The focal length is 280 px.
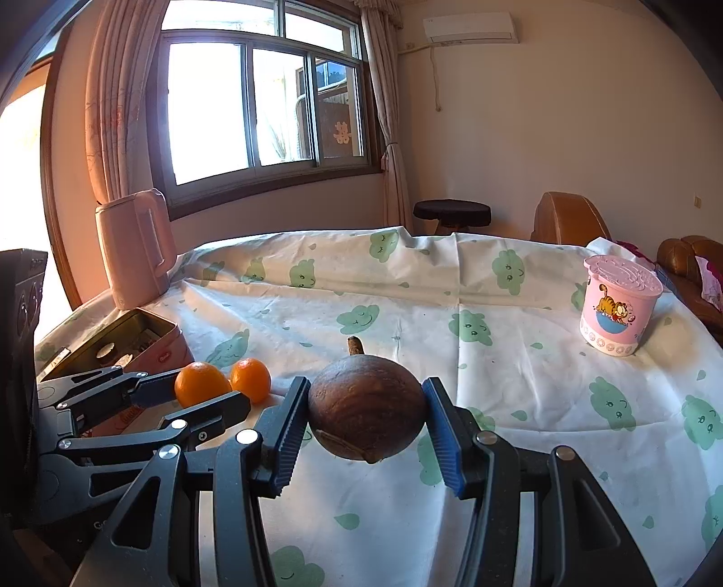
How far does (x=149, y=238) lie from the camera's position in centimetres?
39.6

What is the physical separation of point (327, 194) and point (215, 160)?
809mm

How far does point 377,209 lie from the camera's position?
7.326 ft

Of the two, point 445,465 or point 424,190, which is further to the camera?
point 424,190

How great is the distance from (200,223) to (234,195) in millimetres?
230

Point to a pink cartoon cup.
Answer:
[617, 305]

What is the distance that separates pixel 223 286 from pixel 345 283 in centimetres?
20.5

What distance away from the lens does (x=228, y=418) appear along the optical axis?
0.12m

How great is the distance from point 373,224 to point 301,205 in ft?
2.62

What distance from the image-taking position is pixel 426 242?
0.37 m

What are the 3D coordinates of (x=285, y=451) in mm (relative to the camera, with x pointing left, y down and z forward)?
(25, 44, 76)

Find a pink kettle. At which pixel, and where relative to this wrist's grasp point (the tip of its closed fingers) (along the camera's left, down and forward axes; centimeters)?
(136, 248), offset (42.4, -15.3, 24.7)

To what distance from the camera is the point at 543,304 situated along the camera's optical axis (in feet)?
0.97

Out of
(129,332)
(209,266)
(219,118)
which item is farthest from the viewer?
(219,118)

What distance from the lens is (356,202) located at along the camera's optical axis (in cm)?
200.6

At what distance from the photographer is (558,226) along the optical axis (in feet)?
3.04

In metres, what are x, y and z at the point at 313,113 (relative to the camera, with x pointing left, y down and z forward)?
(0.340, -1.330, 1.500)

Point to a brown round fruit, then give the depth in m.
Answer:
(367, 409), 0.090 m

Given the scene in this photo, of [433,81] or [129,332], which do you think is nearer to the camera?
[129,332]

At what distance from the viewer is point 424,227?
232.0cm
